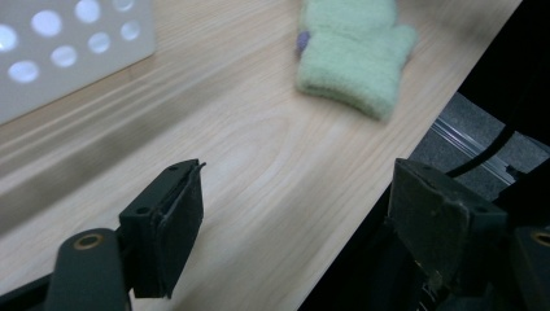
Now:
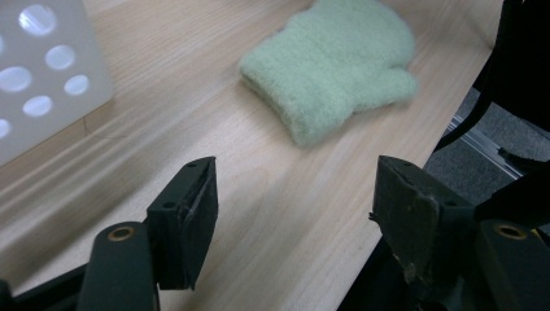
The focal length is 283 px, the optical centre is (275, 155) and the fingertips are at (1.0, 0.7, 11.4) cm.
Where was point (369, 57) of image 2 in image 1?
[381, 27]
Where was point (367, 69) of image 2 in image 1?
[385, 37]
